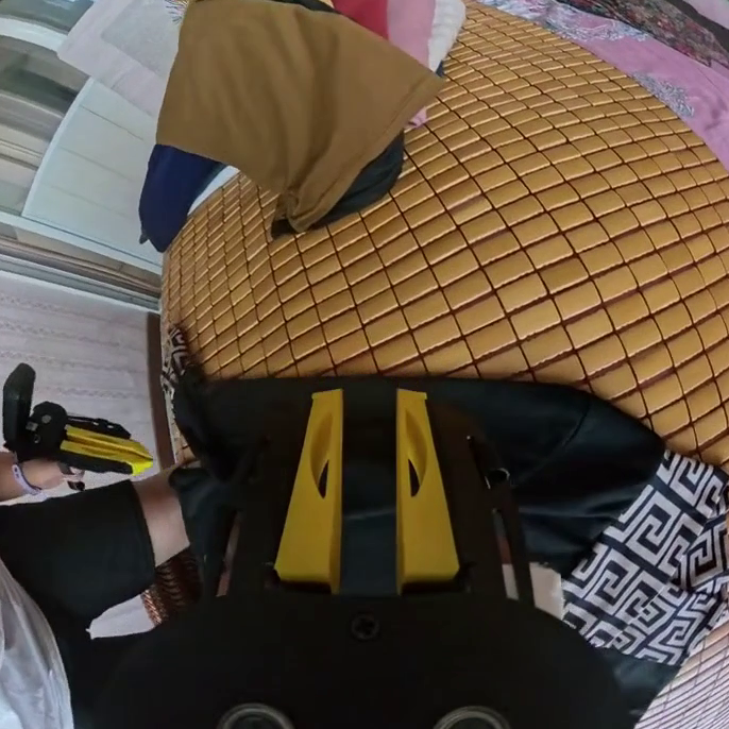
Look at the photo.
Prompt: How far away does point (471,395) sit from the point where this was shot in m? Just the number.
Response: 0.199

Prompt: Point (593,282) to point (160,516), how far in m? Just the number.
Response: 0.535

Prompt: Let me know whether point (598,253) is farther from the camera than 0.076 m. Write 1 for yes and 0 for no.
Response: 1

